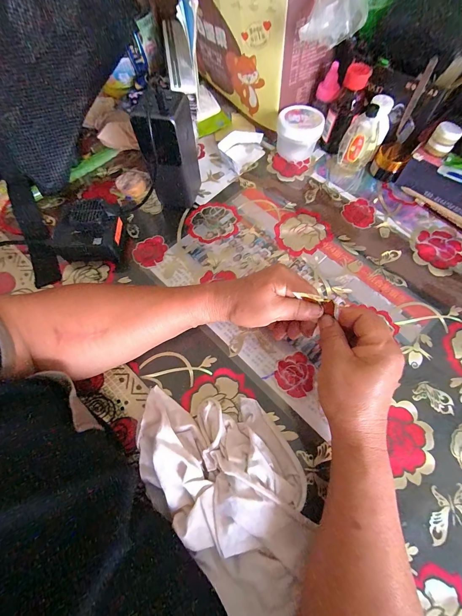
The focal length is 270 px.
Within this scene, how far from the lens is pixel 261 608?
22.0cm

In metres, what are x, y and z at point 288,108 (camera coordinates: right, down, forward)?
(0.085, -0.294, 0.403)

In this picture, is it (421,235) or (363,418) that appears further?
(421,235)

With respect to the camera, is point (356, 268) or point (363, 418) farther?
point (356, 268)

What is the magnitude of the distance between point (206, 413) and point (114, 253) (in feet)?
0.77

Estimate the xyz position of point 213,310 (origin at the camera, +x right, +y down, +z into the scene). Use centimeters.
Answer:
(-1.8, 0.3, 27.4)

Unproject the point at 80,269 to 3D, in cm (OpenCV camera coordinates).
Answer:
(-20.1, -5.2, 36.5)

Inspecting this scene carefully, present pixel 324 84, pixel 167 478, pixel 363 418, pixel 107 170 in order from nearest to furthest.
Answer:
pixel 363 418 → pixel 167 478 → pixel 324 84 → pixel 107 170

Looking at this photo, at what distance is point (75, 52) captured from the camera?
410 mm

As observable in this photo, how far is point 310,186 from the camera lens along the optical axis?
414mm

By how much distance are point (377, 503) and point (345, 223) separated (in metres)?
0.33

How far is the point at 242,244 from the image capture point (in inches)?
14.78

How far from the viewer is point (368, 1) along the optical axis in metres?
0.32

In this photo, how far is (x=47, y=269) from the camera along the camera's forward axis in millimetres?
364

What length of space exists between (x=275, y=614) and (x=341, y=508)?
0.11 metres

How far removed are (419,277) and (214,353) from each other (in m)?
0.27

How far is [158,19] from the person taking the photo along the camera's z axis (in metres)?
0.45

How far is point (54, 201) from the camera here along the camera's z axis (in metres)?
0.41

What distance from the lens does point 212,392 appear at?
298 millimetres

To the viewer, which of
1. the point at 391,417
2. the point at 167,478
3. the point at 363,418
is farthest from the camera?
the point at 391,417

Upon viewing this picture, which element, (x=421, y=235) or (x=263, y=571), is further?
(x=421, y=235)

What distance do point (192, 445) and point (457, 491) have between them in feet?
0.83

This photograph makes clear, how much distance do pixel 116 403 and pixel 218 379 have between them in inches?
4.37
